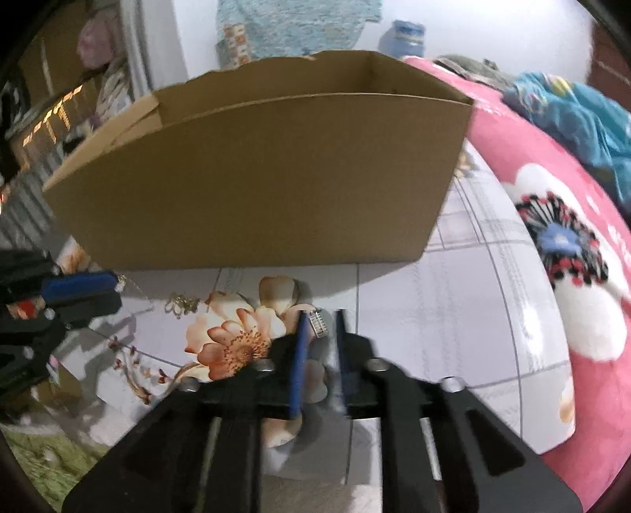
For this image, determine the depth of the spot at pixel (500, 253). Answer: 14.8 cm
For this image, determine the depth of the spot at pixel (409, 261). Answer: 16.3 cm
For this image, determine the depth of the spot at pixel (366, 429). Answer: 10.4 cm
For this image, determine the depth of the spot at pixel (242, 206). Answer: 12.0 cm
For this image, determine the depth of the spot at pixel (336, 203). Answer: 12.0 cm
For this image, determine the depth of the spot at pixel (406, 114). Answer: 7.8 cm
